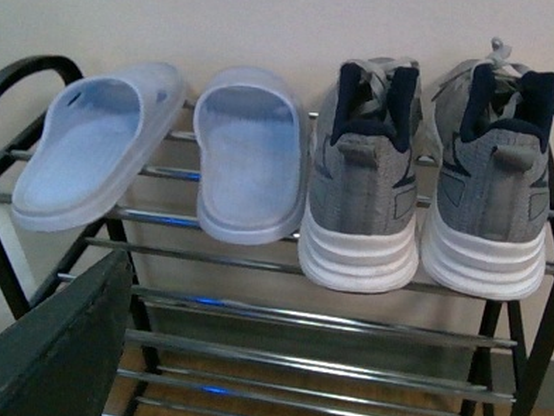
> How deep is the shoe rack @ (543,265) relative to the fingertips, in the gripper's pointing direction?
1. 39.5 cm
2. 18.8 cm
2. 18.8 cm
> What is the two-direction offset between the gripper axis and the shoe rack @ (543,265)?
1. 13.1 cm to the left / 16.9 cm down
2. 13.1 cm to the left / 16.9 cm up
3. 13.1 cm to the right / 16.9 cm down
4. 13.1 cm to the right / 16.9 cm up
3. 13.1 cm to the right / 16.9 cm down
